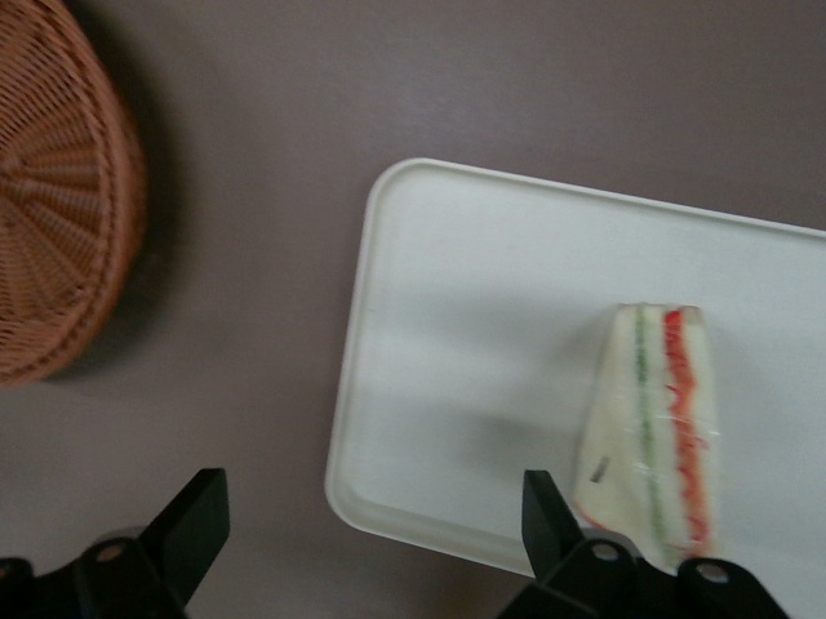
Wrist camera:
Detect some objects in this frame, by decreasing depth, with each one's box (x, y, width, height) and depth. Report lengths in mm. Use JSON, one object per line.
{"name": "brown wicker basket", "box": [0, 0, 145, 386], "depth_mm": 338}
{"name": "white plastic tray", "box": [327, 160, 499, 458], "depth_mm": 325}
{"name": "wrapped sandwich", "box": [574, 304, 145, 267], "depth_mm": 267}

